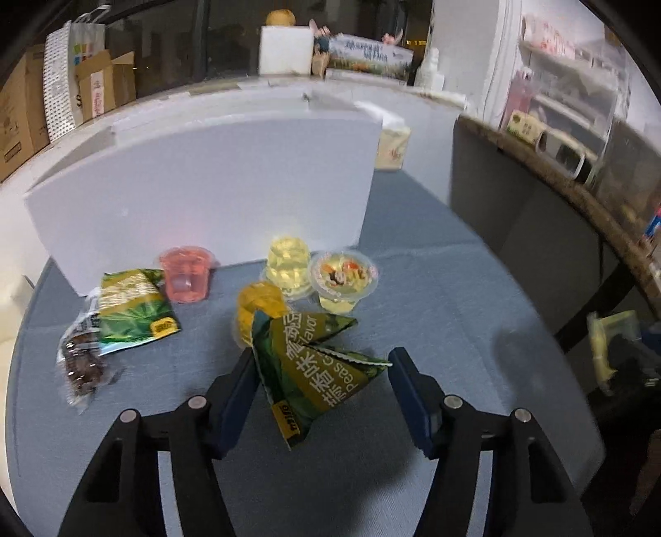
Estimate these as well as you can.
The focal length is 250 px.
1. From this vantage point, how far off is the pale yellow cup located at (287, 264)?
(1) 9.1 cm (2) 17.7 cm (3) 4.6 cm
(2) 17.7 cm
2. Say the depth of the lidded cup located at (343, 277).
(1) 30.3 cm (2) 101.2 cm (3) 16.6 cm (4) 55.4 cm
(3) 16.6 cm
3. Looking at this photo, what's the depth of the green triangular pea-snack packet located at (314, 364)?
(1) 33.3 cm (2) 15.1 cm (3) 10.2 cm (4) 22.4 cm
(3) 10.2 cm
